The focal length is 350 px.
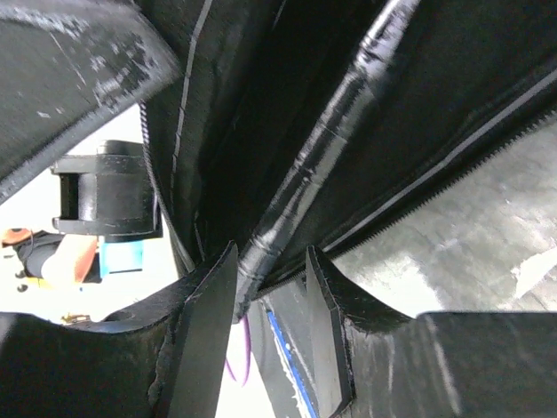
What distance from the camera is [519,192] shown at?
0.399 feet

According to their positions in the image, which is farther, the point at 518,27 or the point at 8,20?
the point at 518,27

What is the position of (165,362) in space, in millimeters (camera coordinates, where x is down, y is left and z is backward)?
(28, 21, -64)

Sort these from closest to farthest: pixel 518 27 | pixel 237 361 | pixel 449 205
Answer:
pixel 518 27 < pixel 449 205 < pixel 237 361

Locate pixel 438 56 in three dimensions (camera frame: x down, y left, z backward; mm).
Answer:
(-55, -58, -124)

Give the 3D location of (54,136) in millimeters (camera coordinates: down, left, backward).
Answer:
(-16, 48, -75)

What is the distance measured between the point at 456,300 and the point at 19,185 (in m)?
0.154

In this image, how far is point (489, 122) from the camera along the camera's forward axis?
0.126m

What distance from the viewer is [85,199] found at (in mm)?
287

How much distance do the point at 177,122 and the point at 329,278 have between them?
0.060 m

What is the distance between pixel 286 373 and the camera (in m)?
0.266

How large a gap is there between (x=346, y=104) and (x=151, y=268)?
0.767m

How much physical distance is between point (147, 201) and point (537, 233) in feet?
0.905

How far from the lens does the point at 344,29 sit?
0.423 feet

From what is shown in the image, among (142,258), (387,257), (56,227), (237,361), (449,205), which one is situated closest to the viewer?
(449,205)

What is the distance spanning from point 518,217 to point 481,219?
1.4 centimetres

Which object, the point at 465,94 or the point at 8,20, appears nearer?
the point at 8,20

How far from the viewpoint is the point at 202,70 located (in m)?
0.075

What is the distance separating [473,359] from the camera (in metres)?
0.031

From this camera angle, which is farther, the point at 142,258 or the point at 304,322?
the point at 142,258

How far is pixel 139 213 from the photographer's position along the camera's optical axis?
29.8 centimetres

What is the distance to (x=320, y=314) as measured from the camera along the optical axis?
0.318 ft

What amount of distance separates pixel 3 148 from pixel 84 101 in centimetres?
2.4
